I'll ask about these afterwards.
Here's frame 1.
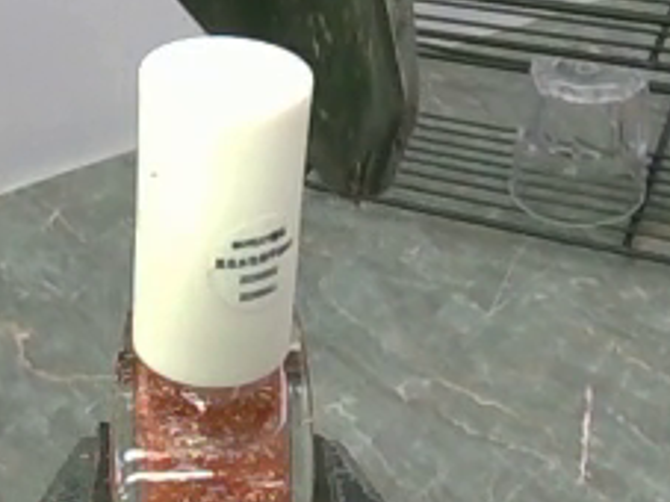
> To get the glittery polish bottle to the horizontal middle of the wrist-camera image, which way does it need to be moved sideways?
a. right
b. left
a.
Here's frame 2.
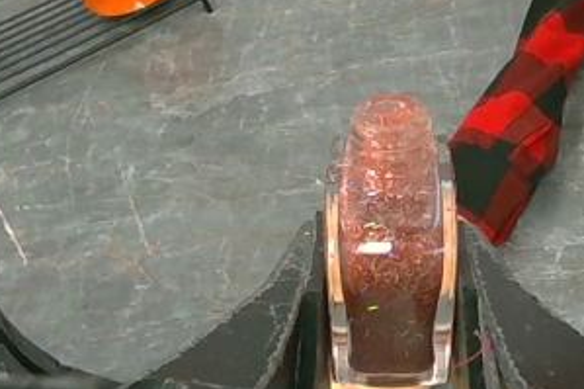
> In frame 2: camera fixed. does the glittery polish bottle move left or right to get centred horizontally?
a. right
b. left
b.
